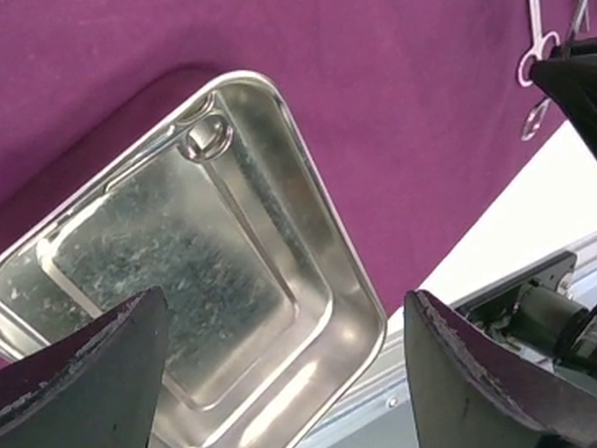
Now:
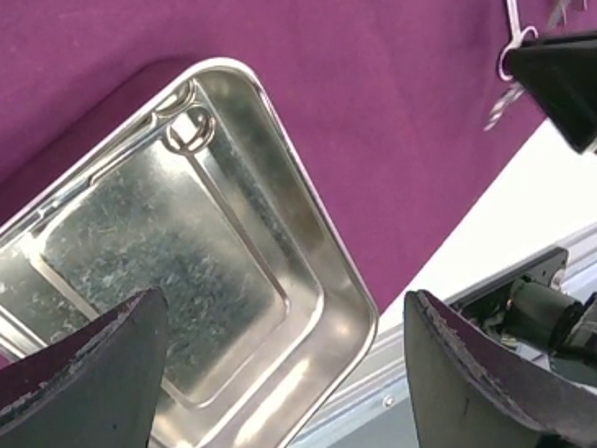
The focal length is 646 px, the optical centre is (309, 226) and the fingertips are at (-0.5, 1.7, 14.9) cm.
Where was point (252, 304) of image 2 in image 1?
[262, 309]
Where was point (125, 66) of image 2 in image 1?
[144, 74]
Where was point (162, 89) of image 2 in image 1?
[183, 101]
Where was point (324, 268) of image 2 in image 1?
[335, 273]
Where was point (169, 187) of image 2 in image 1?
[184, 194]
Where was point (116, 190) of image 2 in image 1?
[131, 197]
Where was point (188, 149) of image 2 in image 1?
[205, 156]
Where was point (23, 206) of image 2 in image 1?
[45, 216]
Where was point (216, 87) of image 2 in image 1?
[234, 94]
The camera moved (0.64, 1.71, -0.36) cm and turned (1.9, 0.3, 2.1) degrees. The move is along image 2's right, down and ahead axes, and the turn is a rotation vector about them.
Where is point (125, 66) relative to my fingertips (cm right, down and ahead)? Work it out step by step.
Match in image 1: (144, 74)
Lens distortion: small
Without the rotation = (144, 74) rotated by (-1.9, -0.3, -2.1) degrees = (137, 102)
Disparity in y = 102 − 66 = 36 px
Pixels from centre = 102 − 226 = -124 px
Depth = (focal length × move down − pixels from centre × move ahead) / disparity = (646 × 1.71 − (-124) × (-0.36)) / 36 = (1104.66 − 44.64) / 36 = 1060.02 / 36 = 29.4 cm
Right of the camera = (x − centre x) × depth / focal length = (125 − 309) × 29.4 / 646 = -8.4 cm
Down from the camera = (y − centre y) × depth / focal length = (66 − 226) × 29.4 / 646 = -7.3 cm
From the fingertips = (right, down, depth) − fingertips = (-8.4, -7.3, 29.4) − (-0.5, 1.7, 14.9) = (-7.9, -9.0, 14.5) cm
Between the fingers? no
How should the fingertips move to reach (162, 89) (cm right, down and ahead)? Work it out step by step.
Match in image 1: (183, 101)
Lens distortion: small
Without the rotation = (183, 101) rotated by (-1.9, -0.3, -2.1) degrees = (176, 128)
Disparity in y = 128 − 89 = 39 px
Pixels from centre = 128 − 226 = -98 px
Depth = (focal length × move down − pixels from centre × move ahead) / disparity = (646 × 1.71 − (-98) × (-0.36)) / 39 = (1104.66 − 35.28) / 39 = 1069.38 / 39 = 27.4 cm
Right of the camera = (x − centre x) × depth / focal length = (162 − 309) × 27.4 / 646 = -6.2 cm
Down from the camera = (y − centre y) × depth / focal length = (89 − 226) × 27.4 / 646 = -5.8 cm
From the fingertips = (right, down, depth) − fingertips = (-6.2, -5.8, 27.4) − (-0.5, 1.7, 14.9) = (-5.7, -7.5, 12.5) cm
Between the fingers? no
